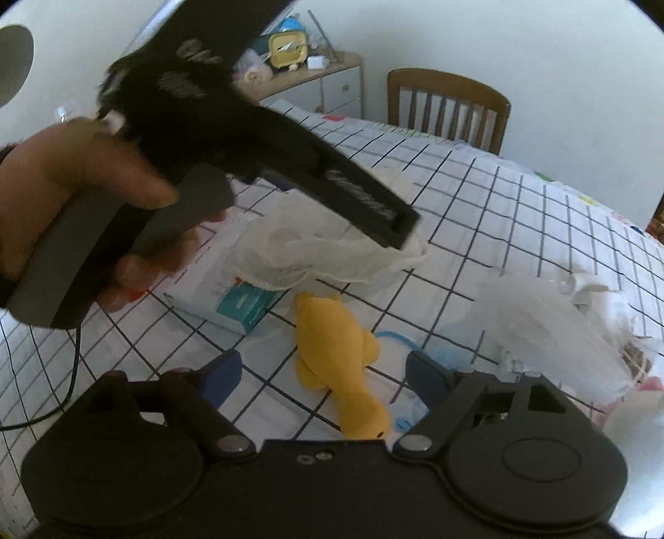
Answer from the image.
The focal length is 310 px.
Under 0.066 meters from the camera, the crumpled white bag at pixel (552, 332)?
no
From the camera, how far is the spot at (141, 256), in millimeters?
Its depth is about 130 millimeters.
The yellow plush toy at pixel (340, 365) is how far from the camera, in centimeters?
Roughly 18.0 centimeters.
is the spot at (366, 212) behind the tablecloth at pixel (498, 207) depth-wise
no
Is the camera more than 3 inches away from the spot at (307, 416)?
yes
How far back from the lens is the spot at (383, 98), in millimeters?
Approximately 1044 millimeters.
